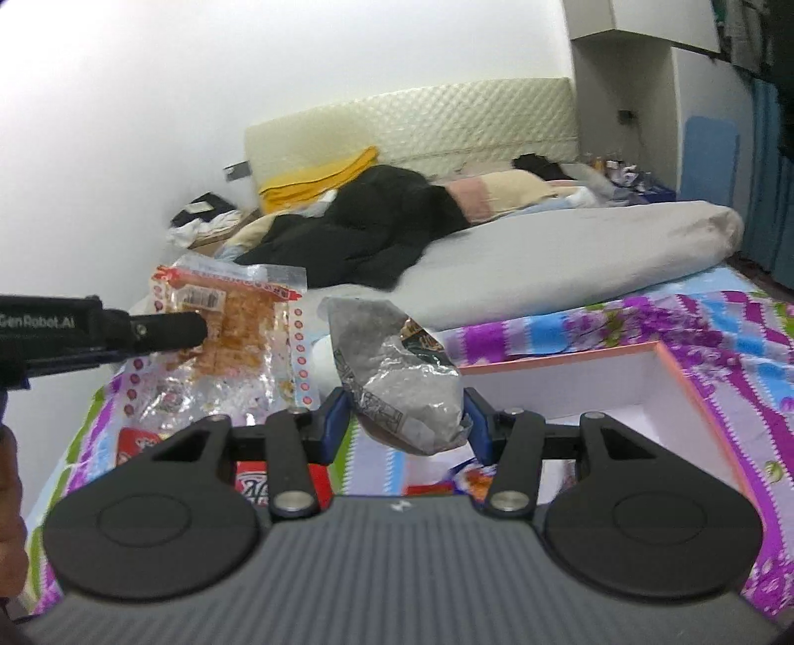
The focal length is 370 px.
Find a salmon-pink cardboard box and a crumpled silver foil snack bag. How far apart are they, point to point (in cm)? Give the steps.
Salmon-pink cardboard box: pixel (691, 394), depth ≈ 32.3 cm
Crumpled silver foil snack bag: pixel (397, 382), depth ≈ 13.1 cm
Gap in the image plane ≈ 34.6 cm
Depth gap = 32.3 − 13.1 = 19.2 cm
Distance = √(gap in the image plane² + depth gap²) = √(34.6² + 19.2²) = 39.6 cm
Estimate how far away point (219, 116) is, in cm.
174.3
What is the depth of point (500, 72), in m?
1.648
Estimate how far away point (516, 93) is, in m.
1.640
